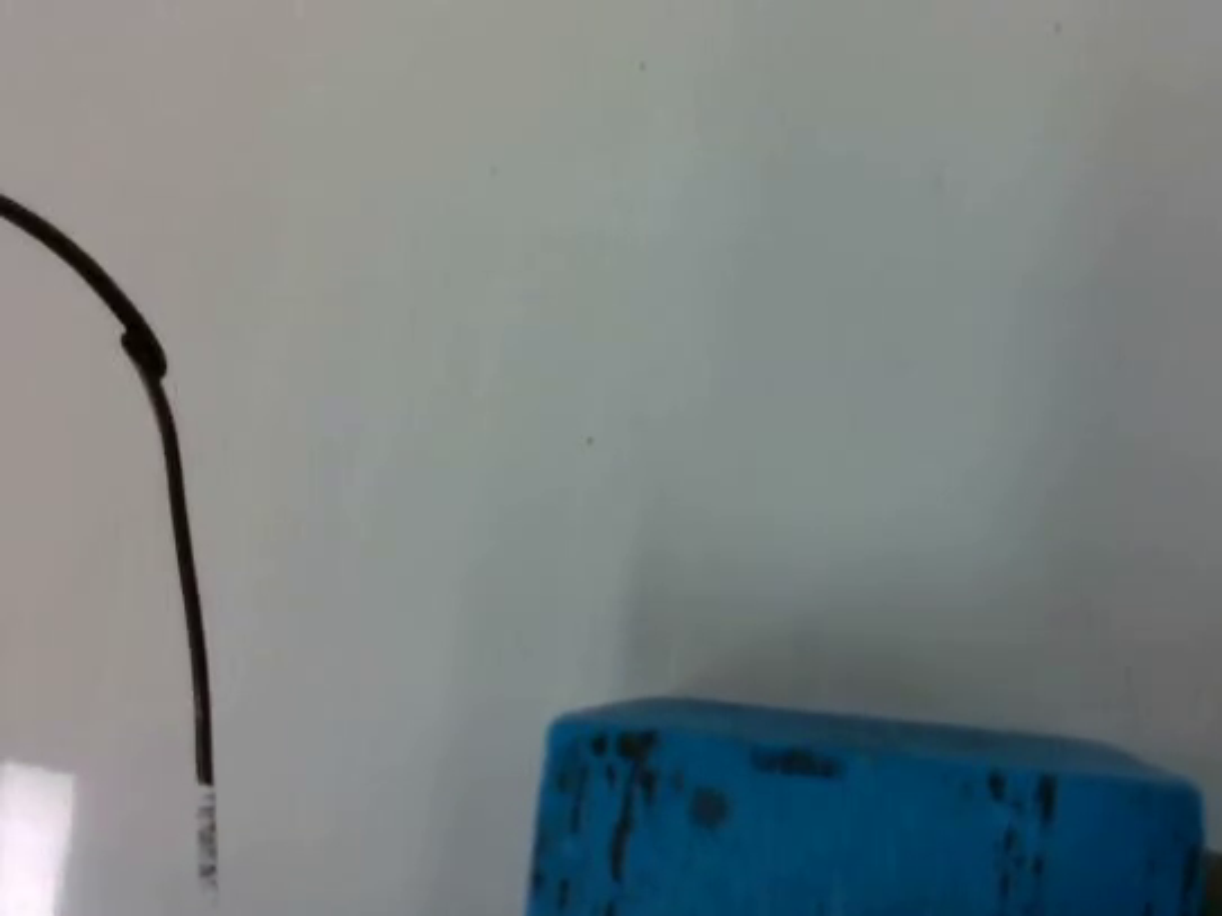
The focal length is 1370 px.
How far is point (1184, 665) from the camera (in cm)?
15.6
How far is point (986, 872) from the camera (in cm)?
10.6
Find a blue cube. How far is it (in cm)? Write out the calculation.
Pixel: (777, 894)
Edge pixels: (532, 890), (1200, 890)
Apparent span = 1200 - 532 = 668 px
Actual span ≈ 5.2 cm
Distance = focal length × actual span / apparent span = 1370 × 5.2 / 668 = 10.7 cm
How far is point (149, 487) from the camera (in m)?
0.173
